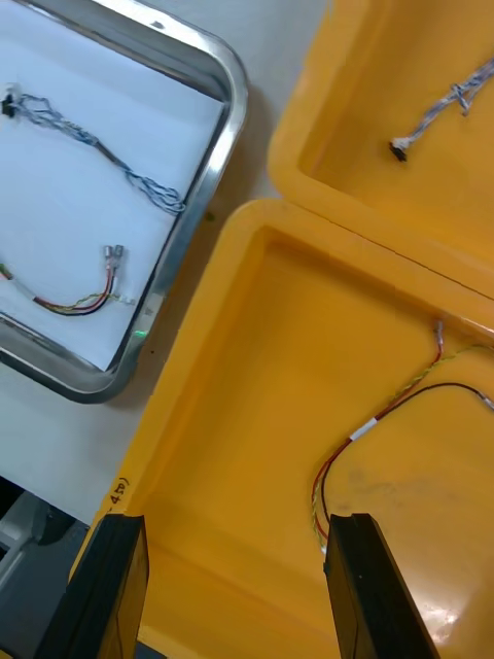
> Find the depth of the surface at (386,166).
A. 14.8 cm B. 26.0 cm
B
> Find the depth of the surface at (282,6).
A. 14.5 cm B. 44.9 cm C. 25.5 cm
C
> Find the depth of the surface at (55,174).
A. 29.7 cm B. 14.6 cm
A
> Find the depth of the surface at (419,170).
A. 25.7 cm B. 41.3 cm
A
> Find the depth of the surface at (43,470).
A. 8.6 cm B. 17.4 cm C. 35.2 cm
C
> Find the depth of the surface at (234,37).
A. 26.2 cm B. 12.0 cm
A
